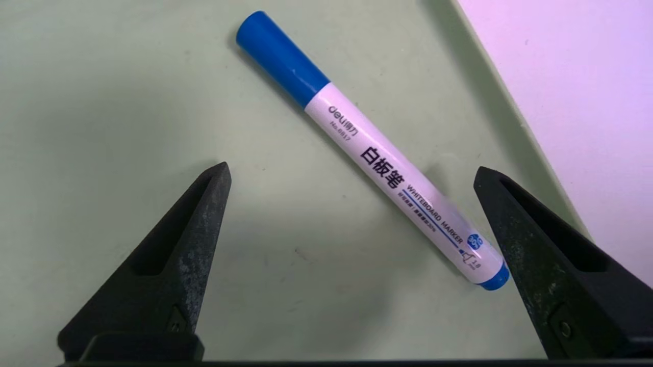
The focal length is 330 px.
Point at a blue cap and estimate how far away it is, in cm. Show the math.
Pixel: (264, 41)
Edges: (244, 21), (316, 93)
Span in the image = sqrt((316 - 244)^2 + (93 - 21)^2) = 102 px
Actual span: about 3.8 cm
Distance from the camera = focal length * actual span / span in the image = 330 * 3.8 / 102 = 12.3 cm
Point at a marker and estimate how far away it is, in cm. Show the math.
Pixel: (434, 214)
Edges: (244, 21), (502, 284)
Span in the image = sqrt((502 - 244)^2 + (284 - 21)^2) = 368 px
Actual span: about 14.4 cm
Distance from the camera = focal length * actual span / span in the image = 330 * 14.4 / 368 = 12.9 cm
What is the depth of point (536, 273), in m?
0.086
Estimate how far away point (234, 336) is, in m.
0.134
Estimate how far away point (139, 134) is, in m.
0.132
